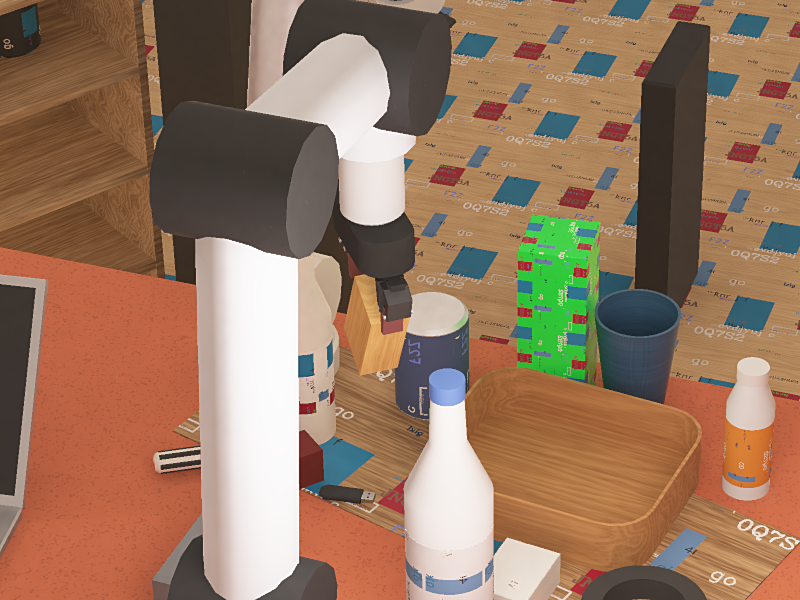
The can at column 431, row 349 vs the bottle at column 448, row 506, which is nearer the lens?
bottle
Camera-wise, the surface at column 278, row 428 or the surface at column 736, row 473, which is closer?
surface at column 278, row 428
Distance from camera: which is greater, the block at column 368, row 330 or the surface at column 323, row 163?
block at column 368, row 330
